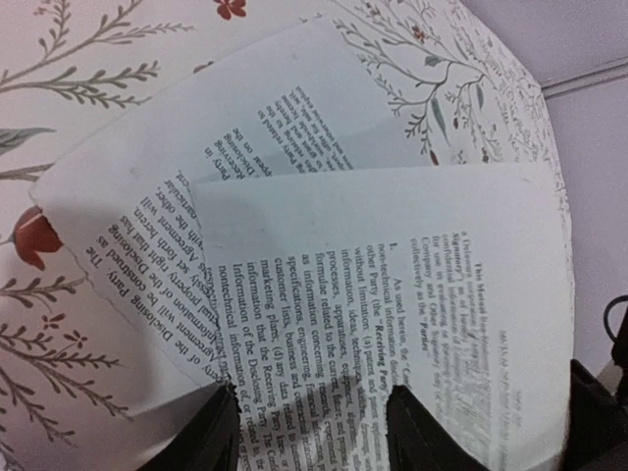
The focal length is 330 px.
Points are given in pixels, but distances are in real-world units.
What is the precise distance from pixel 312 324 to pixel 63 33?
0.431 ft

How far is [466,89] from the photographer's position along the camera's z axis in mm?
232

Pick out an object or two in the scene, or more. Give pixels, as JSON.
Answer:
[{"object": "top sheet", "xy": [442, 275]}]

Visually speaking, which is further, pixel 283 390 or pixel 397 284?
pixel 397 284

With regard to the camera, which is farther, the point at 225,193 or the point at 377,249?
the point at 377,249

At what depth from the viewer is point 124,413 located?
0.075 metres

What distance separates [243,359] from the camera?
10.0 centimetres

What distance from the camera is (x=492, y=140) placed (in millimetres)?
250

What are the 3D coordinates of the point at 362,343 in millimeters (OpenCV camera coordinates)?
(21, 47, 132)

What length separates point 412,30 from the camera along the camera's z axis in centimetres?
19.3

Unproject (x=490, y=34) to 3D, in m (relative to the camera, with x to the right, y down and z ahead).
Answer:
(0.218, -0.239, 0.321)

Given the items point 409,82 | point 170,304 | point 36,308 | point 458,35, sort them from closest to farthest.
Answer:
point 36,308 → point 170,304 → point 409,82 → point 458,35

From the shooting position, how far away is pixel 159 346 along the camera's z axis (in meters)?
0.085

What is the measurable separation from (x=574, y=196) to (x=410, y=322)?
0.580 metres

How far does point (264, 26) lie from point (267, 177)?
6.6 centimetres

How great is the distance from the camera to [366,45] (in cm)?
15.8

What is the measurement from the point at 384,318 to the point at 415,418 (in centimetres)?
7.0

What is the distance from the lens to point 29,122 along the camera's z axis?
0.219 feet
